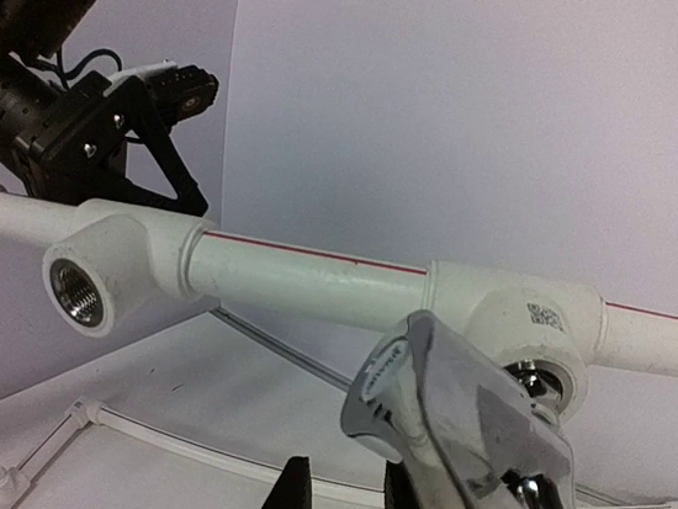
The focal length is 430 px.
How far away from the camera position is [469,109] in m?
0.491

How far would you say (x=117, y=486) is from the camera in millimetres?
421

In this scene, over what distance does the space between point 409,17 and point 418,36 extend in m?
0.030

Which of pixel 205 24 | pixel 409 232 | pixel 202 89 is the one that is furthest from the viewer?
pixel 205 24

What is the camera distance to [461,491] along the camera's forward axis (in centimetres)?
6.3

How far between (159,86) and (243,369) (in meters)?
0.537

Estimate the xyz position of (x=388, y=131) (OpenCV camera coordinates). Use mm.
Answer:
(68, -169, 564)

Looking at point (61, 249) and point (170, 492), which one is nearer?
point (61, 249)

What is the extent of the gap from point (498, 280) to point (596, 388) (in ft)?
1.522

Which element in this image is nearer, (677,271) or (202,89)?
(202,89)

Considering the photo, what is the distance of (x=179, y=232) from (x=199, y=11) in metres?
0.646

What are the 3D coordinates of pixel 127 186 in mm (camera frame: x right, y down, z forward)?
(-98, -31, 180)

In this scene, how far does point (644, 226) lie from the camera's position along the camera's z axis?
395mm

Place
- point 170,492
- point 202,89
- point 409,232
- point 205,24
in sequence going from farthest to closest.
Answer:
point 205,24 > point 409,232 > point 170,492 > point 202,89

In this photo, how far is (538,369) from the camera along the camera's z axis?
0.104 metres

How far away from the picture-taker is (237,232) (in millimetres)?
796

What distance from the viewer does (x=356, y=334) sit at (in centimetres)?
68.1

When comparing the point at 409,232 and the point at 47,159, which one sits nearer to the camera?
the point at 47,159

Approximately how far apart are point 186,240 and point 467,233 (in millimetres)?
443

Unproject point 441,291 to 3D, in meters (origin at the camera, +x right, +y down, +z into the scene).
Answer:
(0.033, 0.012, 0.134)

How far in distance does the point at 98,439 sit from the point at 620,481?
0.737 meters

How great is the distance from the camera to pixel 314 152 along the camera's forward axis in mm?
645

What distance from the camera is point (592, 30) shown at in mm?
377
